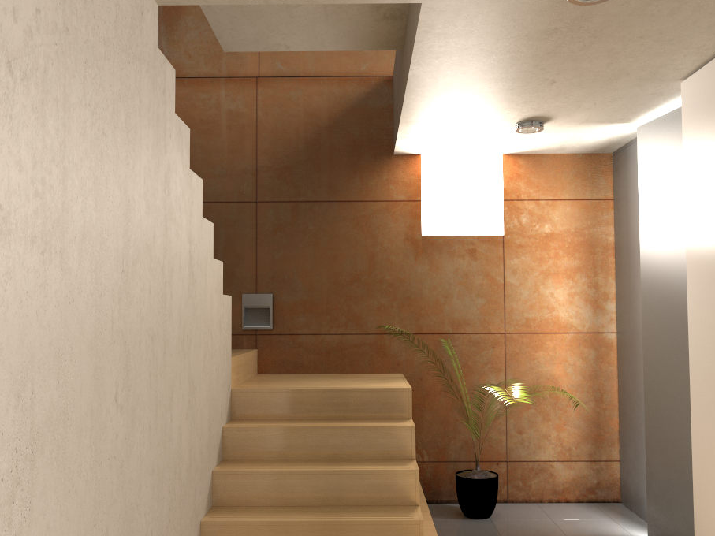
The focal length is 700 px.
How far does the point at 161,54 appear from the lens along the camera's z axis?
272cm

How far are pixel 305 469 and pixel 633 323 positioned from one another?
8.28 ft

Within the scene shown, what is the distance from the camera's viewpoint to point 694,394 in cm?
339

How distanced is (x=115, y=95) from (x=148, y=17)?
51 cm

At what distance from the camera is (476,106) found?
3.97m

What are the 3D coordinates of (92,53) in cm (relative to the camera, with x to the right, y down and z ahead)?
(-76, -62, 202)

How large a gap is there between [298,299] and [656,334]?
2.40 m

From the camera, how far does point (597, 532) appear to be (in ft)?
14.1

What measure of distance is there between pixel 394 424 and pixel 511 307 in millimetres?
1633

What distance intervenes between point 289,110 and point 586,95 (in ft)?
7.33

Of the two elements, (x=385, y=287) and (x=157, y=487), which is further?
(x=385, y=287)

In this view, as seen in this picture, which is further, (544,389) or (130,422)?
(544,389)

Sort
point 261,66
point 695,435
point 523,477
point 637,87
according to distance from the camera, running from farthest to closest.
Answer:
point 261,66, point 523,477, point 637,87, point 695,435

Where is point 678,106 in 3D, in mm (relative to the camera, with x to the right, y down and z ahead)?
(1830, -919, 3998)

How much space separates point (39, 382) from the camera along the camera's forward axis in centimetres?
166

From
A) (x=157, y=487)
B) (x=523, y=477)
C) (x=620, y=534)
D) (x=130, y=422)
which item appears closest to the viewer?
(x=130, y=422)

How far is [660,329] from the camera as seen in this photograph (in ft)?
13.3

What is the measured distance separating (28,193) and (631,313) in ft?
13.6

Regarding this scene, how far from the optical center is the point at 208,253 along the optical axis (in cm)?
349

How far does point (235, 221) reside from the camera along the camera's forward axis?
513cm

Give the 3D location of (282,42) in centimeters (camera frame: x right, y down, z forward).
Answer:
(-41, -122, 381)

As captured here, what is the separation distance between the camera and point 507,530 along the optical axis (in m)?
4.34
